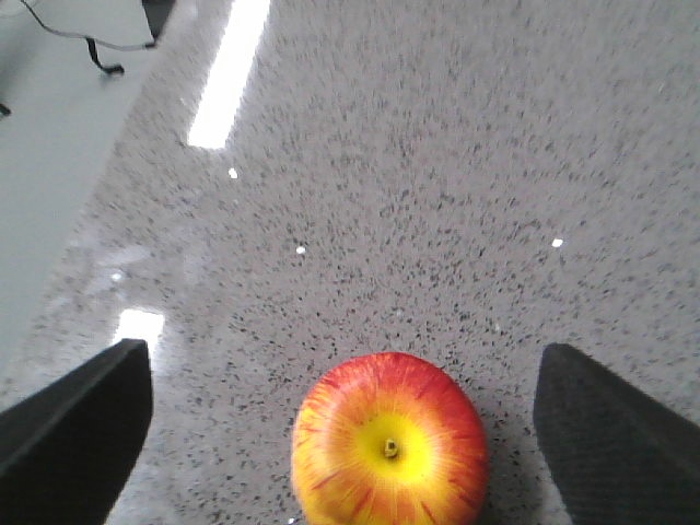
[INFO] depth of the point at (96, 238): 30.6 cm.
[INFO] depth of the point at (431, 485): 18.0 cm.
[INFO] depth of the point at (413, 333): 27.0 cm.
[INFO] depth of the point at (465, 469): 18.3 cm.
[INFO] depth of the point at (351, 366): 20.6 cm.
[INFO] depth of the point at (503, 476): 23.8 cm.
